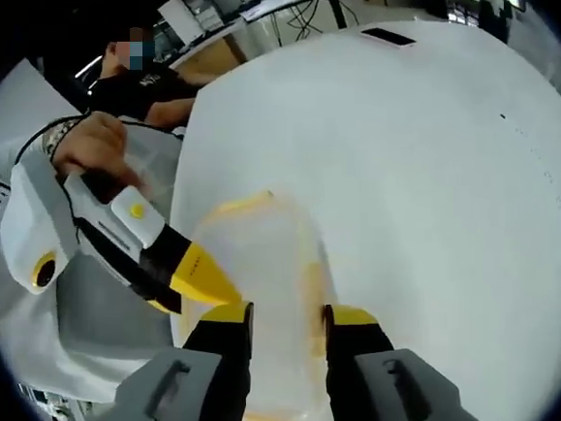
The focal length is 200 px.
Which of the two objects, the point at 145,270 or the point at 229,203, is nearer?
the point at 145,270

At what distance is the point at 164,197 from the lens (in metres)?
0.353

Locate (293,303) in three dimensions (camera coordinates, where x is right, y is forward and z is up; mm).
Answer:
(12, 184, -89)

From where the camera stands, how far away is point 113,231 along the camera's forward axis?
75 mm

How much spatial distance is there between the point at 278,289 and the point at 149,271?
0.136 m

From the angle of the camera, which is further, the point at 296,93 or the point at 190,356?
the point at 296,93

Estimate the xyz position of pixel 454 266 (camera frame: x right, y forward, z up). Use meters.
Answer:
(0.162, 0.134, -0.051)

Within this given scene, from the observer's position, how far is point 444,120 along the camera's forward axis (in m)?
0.191

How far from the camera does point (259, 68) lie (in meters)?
0.433

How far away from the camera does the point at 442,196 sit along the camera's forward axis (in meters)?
0.163

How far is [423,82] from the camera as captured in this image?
227mm

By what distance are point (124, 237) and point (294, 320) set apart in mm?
162

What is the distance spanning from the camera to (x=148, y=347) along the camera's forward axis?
19.0 centimetres

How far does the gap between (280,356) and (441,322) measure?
157 millimetres

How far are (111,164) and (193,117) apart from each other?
1.410 feet

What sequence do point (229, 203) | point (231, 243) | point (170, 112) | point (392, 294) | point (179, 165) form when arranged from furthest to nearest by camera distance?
point (170, 112)
point (179, 165)
point (229, 203)
point (231, 243)
point (392, 294)

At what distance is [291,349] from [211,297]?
0.404 feet

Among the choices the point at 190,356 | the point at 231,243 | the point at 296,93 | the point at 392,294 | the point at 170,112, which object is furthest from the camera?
the point at 170,112

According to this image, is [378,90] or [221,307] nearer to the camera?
[221,307]

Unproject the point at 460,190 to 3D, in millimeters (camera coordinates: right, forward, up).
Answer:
(192, 155, 23)

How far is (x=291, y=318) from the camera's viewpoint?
178mm

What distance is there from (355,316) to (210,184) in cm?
27.4

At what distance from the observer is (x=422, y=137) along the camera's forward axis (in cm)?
19.6
